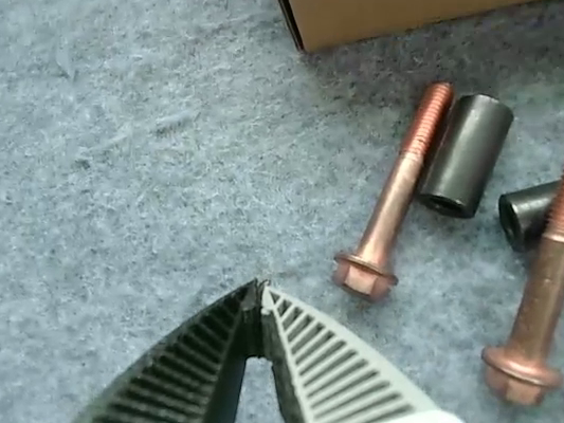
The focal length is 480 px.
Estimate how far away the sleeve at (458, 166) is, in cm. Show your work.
Real span: about 3.8 cm
Endpoints: (439, 213), (488, 95)
Apparent span = sqrt((488 - 439)^2 + (213 - 95)^2) = 128 px
Depth = focal length * real span / apparent span = 480 * 3.8 / 128 = 14.2 cm
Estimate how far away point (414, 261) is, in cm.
15.2
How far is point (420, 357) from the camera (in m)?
0.145
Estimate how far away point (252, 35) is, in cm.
18.3
